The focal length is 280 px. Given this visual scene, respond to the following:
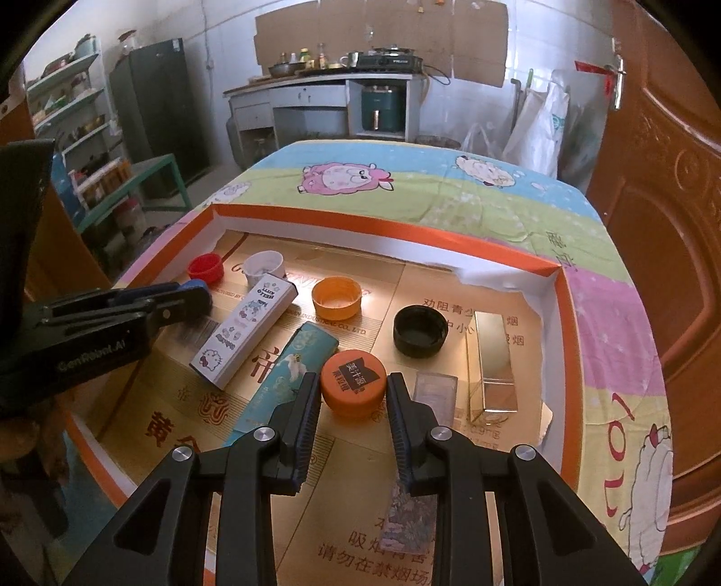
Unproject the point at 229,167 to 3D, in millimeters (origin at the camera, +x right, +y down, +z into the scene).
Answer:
(-1185, -1327, 2172)

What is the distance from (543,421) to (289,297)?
163 mm

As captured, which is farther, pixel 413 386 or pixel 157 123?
pixel 157 123

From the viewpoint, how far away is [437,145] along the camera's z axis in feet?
4.67

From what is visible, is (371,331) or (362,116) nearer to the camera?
(371,331)

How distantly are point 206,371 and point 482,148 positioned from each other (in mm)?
1180

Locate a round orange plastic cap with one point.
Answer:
[354, 382]

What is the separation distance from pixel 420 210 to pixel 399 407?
0.21 m

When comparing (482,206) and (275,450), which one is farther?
(482,206)

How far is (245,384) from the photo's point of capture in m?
0.14

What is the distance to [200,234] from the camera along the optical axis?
22.4 cm

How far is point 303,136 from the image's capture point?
1.66 meters

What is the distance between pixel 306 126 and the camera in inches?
63.79

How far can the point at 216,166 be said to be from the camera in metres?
2.26

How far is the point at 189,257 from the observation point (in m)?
0.22

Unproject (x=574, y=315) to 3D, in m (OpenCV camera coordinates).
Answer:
(0.126, 0.004, 0.124)

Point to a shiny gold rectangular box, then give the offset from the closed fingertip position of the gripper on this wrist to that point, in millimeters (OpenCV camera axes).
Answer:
[493,361], offset (65, -11, -7)

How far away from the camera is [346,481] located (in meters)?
0.11

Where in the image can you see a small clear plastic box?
[435,390]

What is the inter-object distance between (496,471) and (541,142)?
1281 mm
